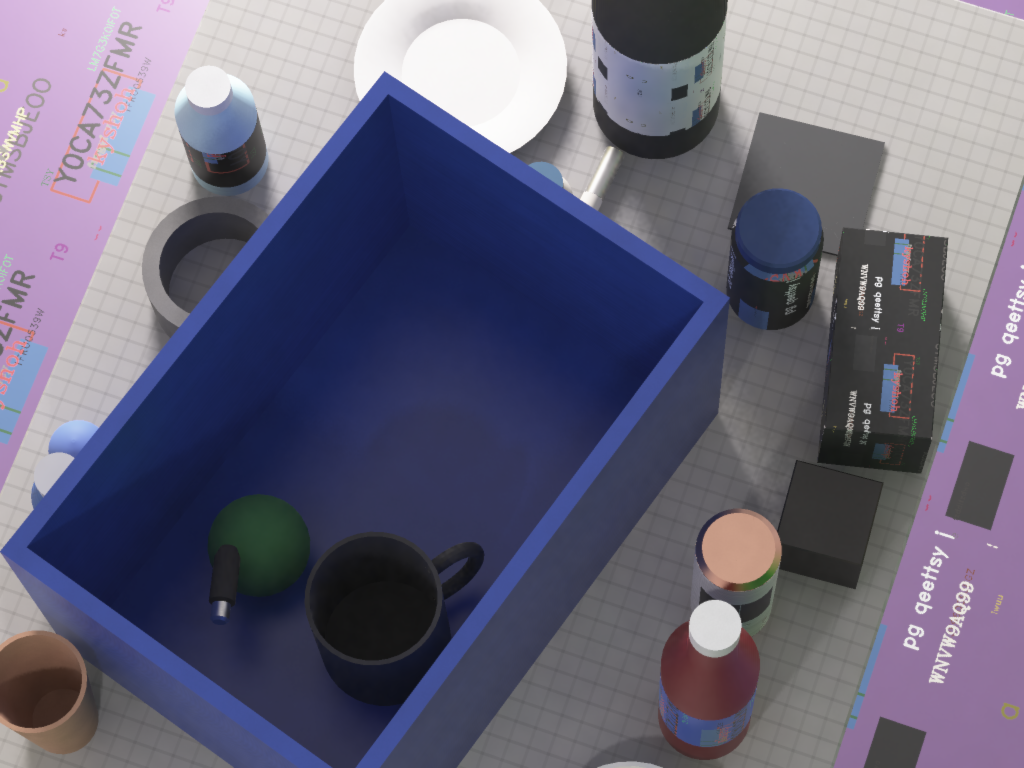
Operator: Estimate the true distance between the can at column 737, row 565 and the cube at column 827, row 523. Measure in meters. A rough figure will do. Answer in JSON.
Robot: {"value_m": 0.1}
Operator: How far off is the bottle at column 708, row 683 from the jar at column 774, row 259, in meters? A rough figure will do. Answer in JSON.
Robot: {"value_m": 0.3}
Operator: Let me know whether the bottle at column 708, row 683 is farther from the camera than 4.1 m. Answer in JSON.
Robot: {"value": false}
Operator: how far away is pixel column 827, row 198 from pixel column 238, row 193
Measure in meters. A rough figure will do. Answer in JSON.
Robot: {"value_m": 0.4}
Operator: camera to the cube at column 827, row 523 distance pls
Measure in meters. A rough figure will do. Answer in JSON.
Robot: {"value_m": 2.0}
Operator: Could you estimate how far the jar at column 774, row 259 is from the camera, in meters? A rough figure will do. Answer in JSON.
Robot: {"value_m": 2.0}
